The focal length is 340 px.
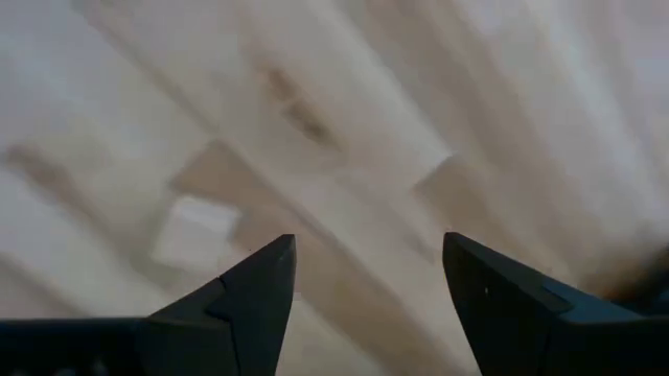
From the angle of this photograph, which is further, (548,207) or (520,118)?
(548,207)

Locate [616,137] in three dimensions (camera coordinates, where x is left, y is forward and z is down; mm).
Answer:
(-185, 224, -35)

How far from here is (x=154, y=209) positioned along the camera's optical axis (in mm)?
185

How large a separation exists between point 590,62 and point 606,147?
59 mm

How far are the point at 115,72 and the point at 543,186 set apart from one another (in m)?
0.259

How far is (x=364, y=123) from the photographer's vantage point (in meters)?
0.193

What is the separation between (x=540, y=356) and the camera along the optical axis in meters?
0.061

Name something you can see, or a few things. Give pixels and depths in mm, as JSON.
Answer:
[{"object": "tan block", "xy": [193, 232], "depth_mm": 192}]

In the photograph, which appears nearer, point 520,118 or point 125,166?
point 125,166

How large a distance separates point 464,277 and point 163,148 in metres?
0.160

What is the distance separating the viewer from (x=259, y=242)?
0.200 m

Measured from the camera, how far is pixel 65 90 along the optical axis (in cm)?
16.3

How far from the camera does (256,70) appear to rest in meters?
0.176

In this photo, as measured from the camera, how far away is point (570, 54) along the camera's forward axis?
204mm

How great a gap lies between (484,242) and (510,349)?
16.9cm

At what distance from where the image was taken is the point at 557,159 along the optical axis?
221mm

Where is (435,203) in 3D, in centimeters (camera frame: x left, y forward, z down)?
(-6.0, 21.4, 0.9)

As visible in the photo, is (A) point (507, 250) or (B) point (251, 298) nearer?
(B) point (251, 298)
